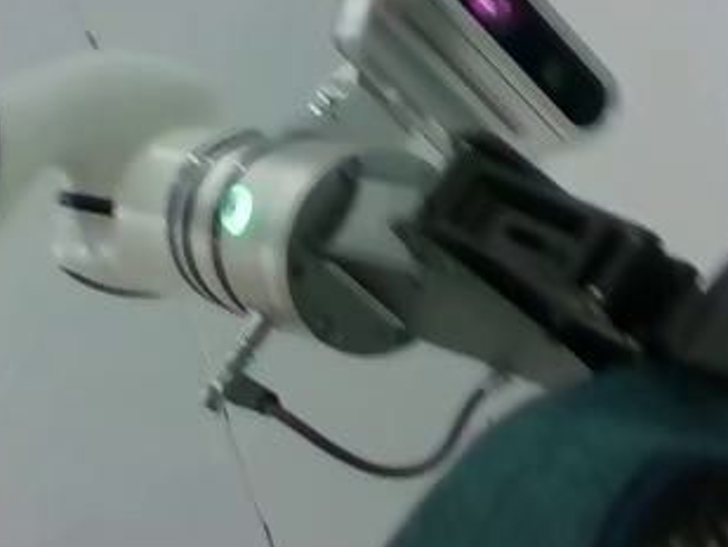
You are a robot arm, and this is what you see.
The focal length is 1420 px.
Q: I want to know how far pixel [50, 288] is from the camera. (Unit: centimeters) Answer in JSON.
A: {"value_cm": 141.0}
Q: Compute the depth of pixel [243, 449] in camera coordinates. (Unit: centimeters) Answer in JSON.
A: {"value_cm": 147.6}
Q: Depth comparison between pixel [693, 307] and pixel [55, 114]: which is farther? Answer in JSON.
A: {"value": "pixel [55, 114]"}
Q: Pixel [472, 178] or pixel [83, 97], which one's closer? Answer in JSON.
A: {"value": "pixel [472, 178]"}
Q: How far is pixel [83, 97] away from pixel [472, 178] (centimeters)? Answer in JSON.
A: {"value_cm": 20.8}
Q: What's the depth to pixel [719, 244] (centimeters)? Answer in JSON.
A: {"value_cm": 103.0}
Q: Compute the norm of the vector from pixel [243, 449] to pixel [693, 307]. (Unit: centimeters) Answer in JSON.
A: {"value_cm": 123.3}
